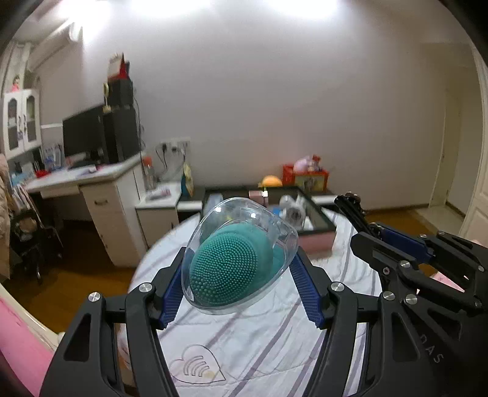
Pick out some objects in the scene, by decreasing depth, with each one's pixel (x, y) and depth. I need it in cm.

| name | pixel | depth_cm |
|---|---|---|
| red box | [315, 181] | 134.1 |
| plastic bottle | [150, 177] | 129.9 |
| orange ball | [270, 180] | 124.9 |
| black computer tower | [121, 140] | 101.1 |
| white desk | [111, 194] | 90.5 |
| teal silicone face brush | [236, 260] | 8.9 |

